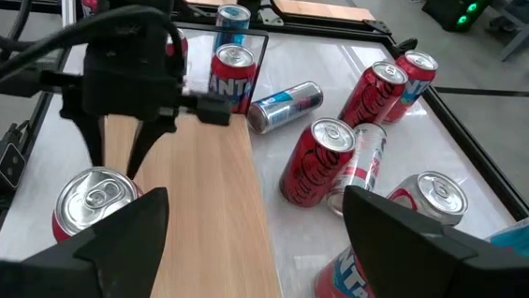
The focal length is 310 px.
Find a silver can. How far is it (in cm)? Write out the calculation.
Pixel: (290, 103)
Endpoints: (278, 92), (291, 120)
Span in the image = sqrt((291 - 278)**2 + (120 - 92)**2) = 31 px
True span ~ 5.0 cm
Depth = focal length * true span / span in the image = 310 * 5.0 / 31 = 50.0 cm
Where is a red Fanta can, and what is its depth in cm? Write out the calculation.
Pixel: (232, 64)
Endpoints: (211, 74), (253, 81)
Span in the image = sqrt((253 - 211)**2 + (81 - 74)**2) = 43 px
True span ~ 6.0 cm
Depth = focal length * true span / span in the image = 310 * 6.0 / 43 = 43.3 cm
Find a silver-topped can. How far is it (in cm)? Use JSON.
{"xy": [99, 191], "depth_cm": 21.9}
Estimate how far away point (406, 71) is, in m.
0.484
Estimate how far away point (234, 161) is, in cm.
40.0
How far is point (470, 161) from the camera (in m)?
0.535
